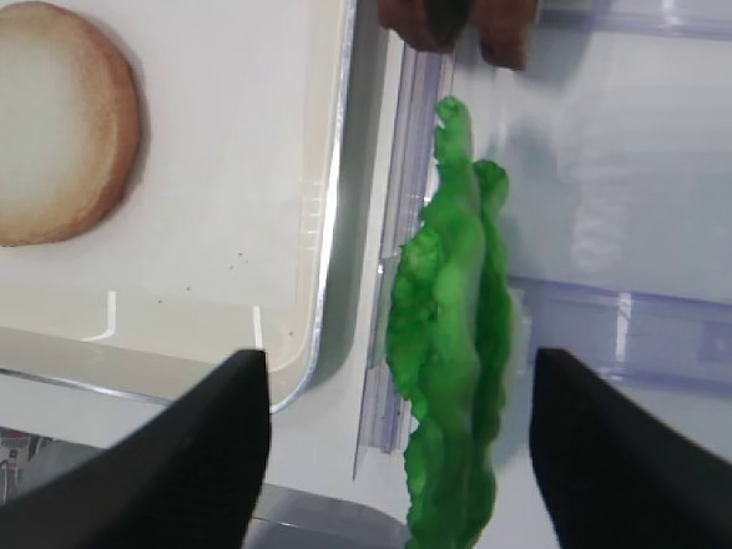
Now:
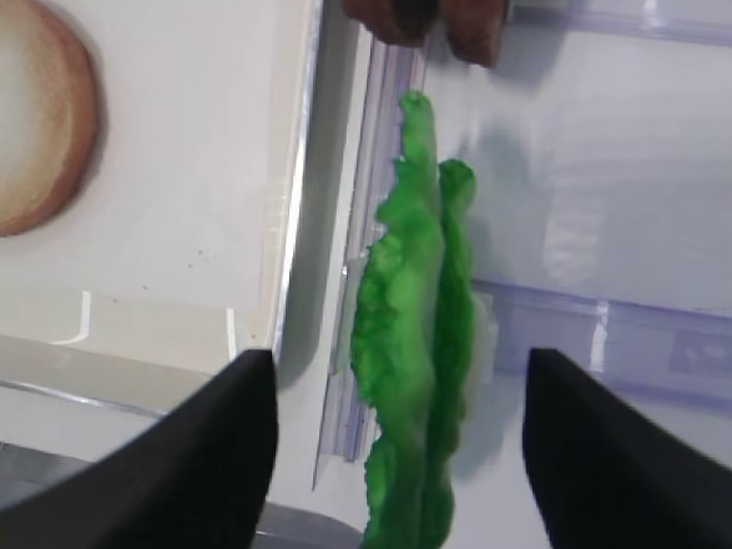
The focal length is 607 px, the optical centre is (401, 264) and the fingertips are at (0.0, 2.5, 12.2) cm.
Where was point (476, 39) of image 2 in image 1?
[509, 46]
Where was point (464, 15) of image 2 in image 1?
[497, 24]
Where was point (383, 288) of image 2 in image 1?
[419, 285]
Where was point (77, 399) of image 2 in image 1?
[105, 392]
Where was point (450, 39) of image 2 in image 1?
[482, 46]
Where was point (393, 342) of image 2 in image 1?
[440, 334]
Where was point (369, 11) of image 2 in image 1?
[404, 21]
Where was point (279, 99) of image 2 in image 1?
[314, 104]
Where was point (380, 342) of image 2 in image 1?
[424, 335]
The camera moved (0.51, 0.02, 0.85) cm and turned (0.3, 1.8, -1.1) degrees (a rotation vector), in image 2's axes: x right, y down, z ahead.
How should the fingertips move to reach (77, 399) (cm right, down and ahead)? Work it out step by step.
Same point in image 1: (105, 392)
Lens distortion: small
Without the rotation = (105, 392) rotated by (-0.3, -1.8, 1.1) degrees = (78, 391)
Parallax in y = 391 − 399 = -8 px, too small to triangulate
Estimated depth ≈ 23.0 cm
Right of the camera ≈ -12.1 cm
Down from the camera ≈ 5.1 cm
From the fingertips = (right, down, depth) − fingertips = (-12.1, 5.1, 23.0) − (0.0, 2.5, 12.2) = (-12.1, 2.6, 10.8) cm
Between the fingers? no
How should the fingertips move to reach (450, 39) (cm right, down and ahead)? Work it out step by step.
Same point in image 1: (482, 46)
Lens distortion: small
Without the rotation = (482, 46) rotated by (-0.3, -1.8, 1.1) degrees = (467, 52)
Parallax in x = 467 − 450 = 17 px
Pixels from centre = 467 − 401 = 66 px
Depth = (focal length × move right − pixels from centre × move ahead) ÷ parallax = (607 × 0.51 − 66 × 0.85) ÷ 17 = (309.57 − 56.1) ÷ 17 = 253.47 ÷ 17 = 14.9 cm
Right of the camera = (x − centre x) × depth ÷ focal length = (450 − 401) × 14.9 ÷ 607 = 1.2 cm
Down from the camera = (y − centre y) × depth ÷ focal length = (39 − 264) × 14.9 ÷ 607 = -5.5 cm
From the fingertips = (right, down, depth) − fingertips = (1.2, -5.5, 14.9) − (0.0, 2.5, 12.2) = (1.2, -8.0, 2.7) cm
Between the fingers? no
